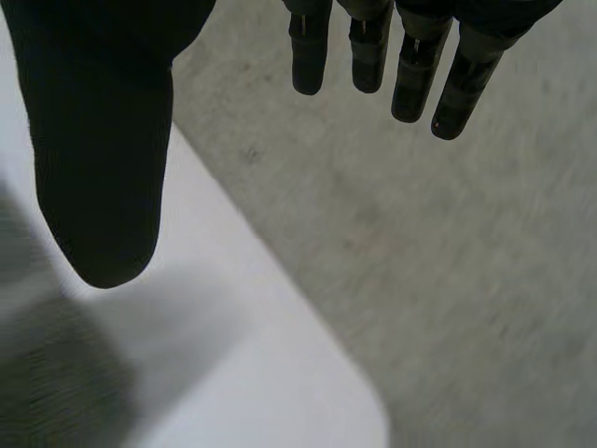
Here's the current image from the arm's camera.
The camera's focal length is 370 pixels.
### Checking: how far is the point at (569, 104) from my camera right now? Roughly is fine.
47 centimetres.

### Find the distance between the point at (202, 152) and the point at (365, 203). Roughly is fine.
27 centimetres.

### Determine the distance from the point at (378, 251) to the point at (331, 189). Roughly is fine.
12 centimetres.

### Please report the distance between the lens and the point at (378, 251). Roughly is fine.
55 centimetres.

